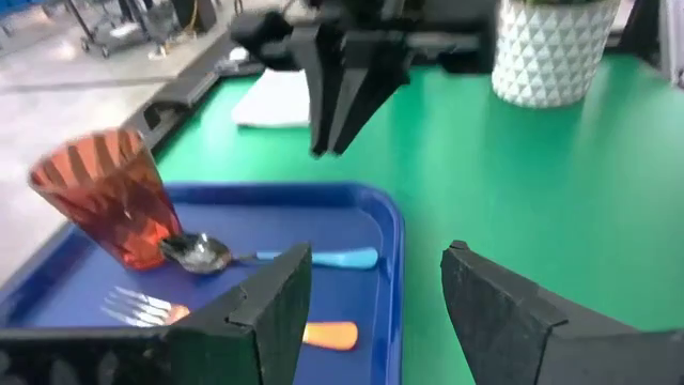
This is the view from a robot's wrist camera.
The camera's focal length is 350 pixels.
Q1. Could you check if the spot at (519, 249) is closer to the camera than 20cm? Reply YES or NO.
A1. NO

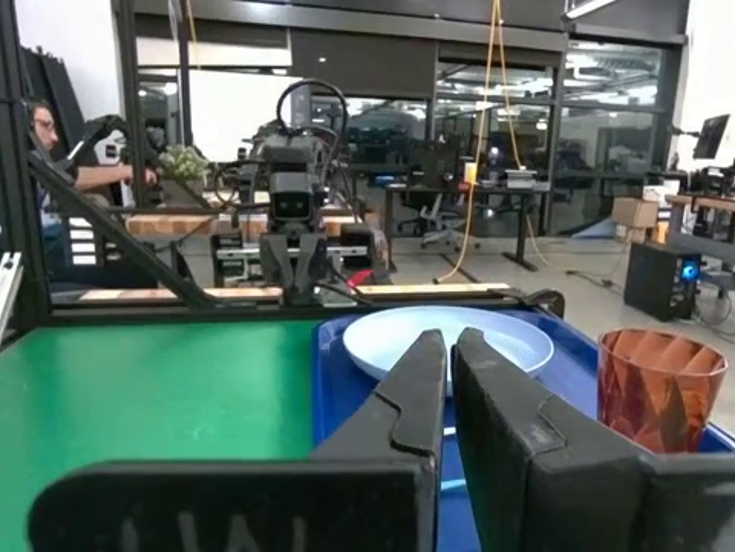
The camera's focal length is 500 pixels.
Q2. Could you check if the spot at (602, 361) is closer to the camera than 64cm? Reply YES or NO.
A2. YES

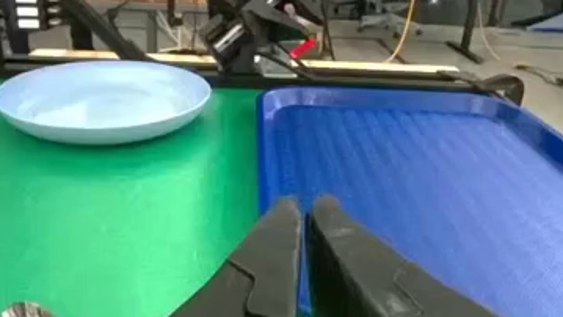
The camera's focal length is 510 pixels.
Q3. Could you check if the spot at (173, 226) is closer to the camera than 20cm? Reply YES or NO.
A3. NO

